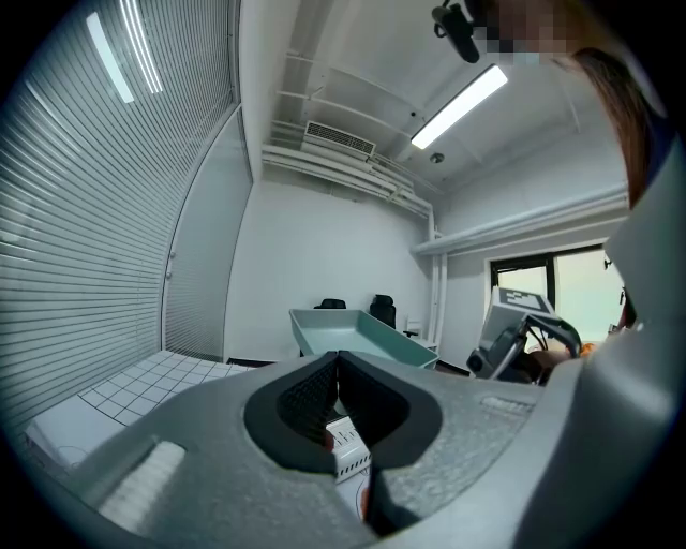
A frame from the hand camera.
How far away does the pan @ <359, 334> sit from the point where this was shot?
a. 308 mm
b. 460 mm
a. 308 mm
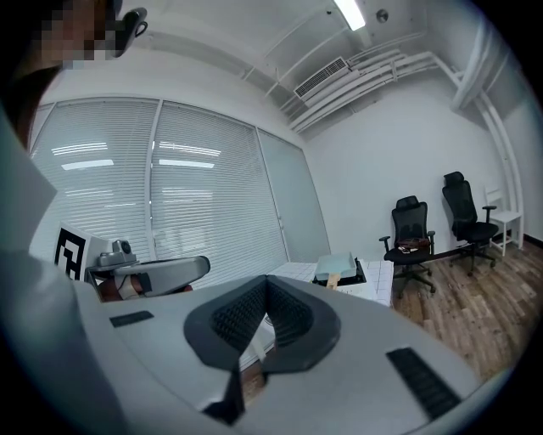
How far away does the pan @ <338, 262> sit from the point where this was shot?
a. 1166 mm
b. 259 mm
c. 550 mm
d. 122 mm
c. 550 mm
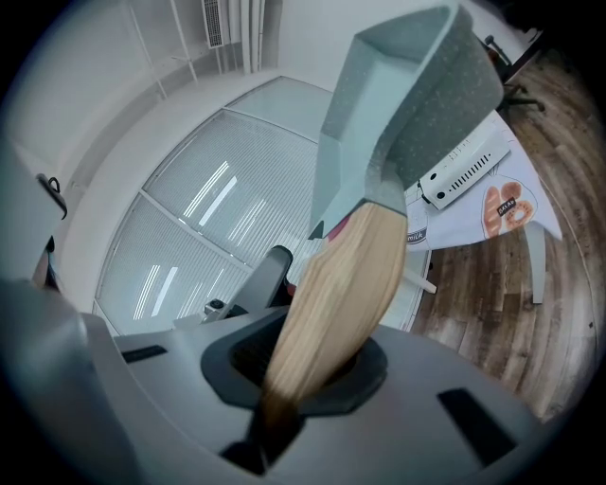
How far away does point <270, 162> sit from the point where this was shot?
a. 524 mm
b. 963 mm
b. 963 mm
